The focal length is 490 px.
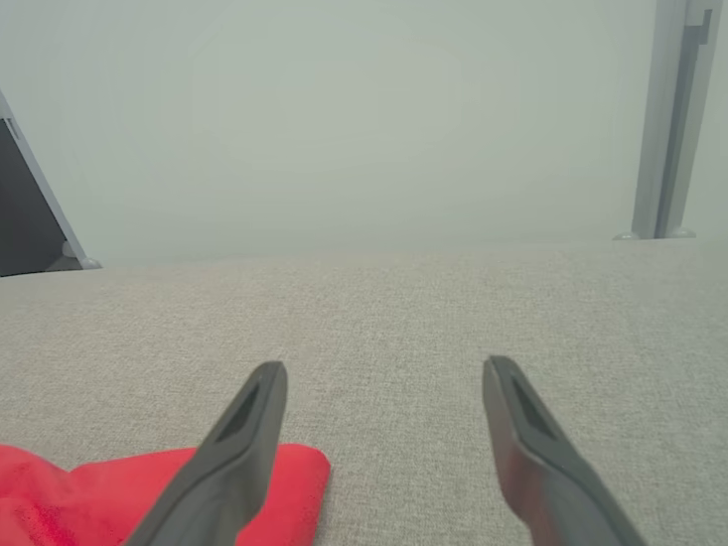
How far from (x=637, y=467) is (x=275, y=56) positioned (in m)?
0.655

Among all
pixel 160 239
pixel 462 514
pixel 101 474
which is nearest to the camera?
pixel 462 514

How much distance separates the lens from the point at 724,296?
12.00 inches

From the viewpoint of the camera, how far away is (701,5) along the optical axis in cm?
55.6

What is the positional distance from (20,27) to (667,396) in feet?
3.068

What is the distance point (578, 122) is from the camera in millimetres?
639

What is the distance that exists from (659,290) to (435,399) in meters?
0.182

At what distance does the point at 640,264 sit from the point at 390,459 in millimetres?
255

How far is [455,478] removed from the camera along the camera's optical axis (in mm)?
209

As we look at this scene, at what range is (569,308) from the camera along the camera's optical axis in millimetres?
315

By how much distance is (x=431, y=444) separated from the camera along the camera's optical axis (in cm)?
22.8

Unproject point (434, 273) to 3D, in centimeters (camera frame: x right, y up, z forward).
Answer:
(5.7, -0.1, 39.5)

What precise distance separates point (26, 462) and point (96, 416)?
0.235ft

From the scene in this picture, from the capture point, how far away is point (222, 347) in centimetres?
33.4

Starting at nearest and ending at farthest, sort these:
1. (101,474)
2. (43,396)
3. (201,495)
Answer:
(201,495)
(101,474)
(43,396)

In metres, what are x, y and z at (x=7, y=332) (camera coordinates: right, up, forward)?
(-0.309, -0.051, 0.425)

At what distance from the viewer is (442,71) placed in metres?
0.649

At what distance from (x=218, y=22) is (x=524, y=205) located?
1.572ft

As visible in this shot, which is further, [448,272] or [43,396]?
[448,272]

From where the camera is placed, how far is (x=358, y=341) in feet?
1.028

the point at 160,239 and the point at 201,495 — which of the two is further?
the point at 160,239

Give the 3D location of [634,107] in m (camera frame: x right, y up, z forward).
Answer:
(0.333, 0.203, 0.617)

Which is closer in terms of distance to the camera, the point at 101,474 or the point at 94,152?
the point at 101,474
